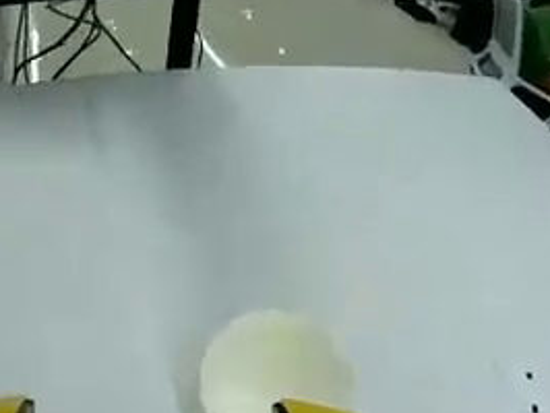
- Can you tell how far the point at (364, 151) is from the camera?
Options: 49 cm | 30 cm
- 49 cm
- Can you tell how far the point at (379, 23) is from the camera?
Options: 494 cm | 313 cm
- 313 cm
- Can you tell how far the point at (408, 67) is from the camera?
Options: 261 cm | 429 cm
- 261 cm
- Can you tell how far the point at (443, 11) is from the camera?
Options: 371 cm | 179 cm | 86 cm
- 371 cm
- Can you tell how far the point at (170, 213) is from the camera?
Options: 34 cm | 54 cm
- 34 cm
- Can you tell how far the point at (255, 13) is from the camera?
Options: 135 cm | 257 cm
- 257 cm
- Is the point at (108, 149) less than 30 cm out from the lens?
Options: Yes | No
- No
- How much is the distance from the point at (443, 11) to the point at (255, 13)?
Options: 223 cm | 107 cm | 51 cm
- 223 cm
